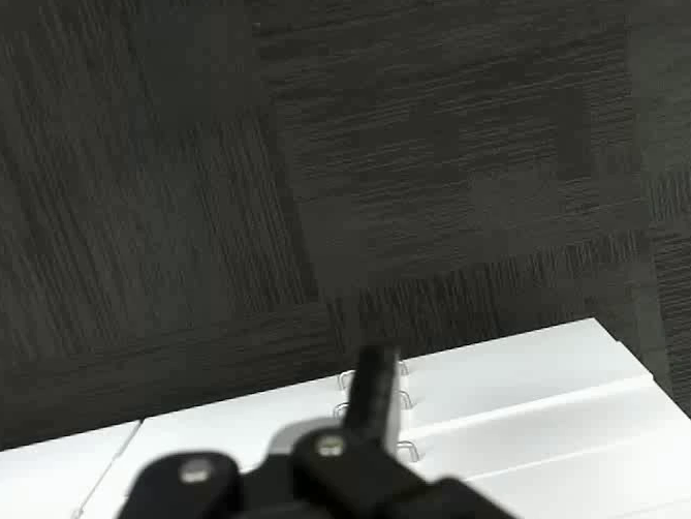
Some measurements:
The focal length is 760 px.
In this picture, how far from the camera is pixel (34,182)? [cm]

136 cm.

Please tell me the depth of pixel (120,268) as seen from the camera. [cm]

139 cm.

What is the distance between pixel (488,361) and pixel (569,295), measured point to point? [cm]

28 cm.

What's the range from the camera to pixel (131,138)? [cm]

134 cm.

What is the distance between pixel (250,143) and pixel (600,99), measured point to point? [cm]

61 cm.

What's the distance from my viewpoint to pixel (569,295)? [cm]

137 cm.

